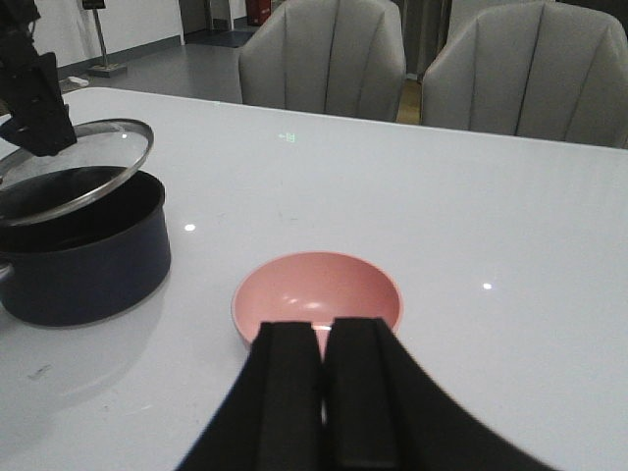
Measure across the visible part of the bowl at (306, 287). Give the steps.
Physical size ~ 13.3 cm
Edge pixels: (234, 294), (402, 308)
Size in pixels = sqrt((402 - 234)**2 + (308 - 294)**2) = 169 px
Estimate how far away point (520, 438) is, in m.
0.34
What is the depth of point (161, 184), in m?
0.49
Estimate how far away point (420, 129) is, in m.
0.88
